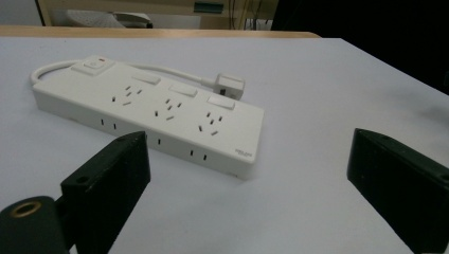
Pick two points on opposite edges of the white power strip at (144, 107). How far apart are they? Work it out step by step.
Real size ≈ 21.1 cm
Edge pixels: (52, 76), (256, 145)
Apparent size = √((256 − 52)² + (145 − 76)²) = 215 px
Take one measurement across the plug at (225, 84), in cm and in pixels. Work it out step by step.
Real size ≈ 3.4 cm
Edge pixels: (216, 81), (243, 90)
Apparent size = √((243 − 216)² + (90 − 81)²) = 28 px
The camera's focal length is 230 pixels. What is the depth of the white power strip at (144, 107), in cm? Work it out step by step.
Depth = focal length × real size / apparent size = 230 × 21.1 / 215 = 22.6 cm
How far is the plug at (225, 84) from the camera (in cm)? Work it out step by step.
Depth = focal length × real size / apparent size = 230 × 3.4 / 28 = 27.9 cm
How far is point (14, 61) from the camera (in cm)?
27.0
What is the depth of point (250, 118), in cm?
24.4
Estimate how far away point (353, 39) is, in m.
1.015
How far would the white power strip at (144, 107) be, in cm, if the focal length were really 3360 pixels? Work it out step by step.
Depth = focal length × real size / apparent size = 3360 × 21.1 / 215 = 329.7 cm
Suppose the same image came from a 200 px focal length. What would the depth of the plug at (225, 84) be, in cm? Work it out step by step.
Depth = focal length × real size / apparent size = 200 × 3.4 / 28 = 24.3 cm
